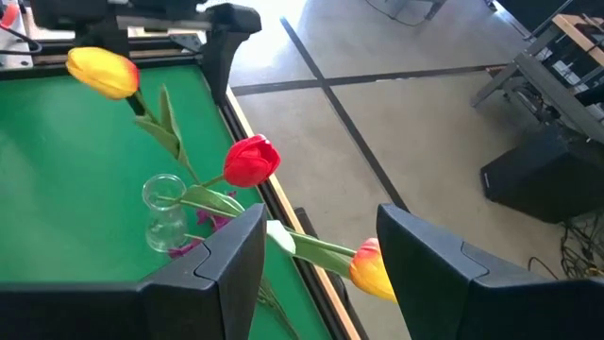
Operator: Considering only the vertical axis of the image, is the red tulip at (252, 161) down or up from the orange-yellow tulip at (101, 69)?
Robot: down
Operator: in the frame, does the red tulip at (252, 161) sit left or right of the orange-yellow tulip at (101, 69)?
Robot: right
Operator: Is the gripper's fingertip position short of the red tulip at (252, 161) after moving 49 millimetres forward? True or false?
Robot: true
